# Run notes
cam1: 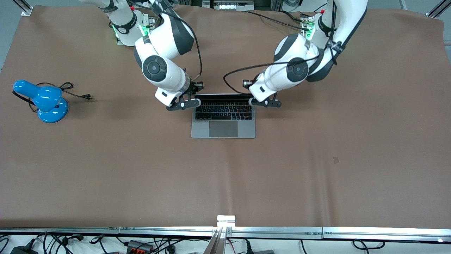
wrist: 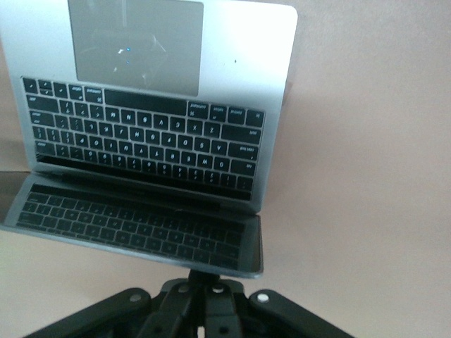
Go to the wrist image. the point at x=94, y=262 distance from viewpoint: 40.8 centimetres
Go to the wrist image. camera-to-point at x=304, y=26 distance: 24.3 centimetres
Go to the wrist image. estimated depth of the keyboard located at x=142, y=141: 30.5 centimetres
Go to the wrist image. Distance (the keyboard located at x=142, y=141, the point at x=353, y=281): 31.1 centimetres
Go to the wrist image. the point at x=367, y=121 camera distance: 26.5 centimetres
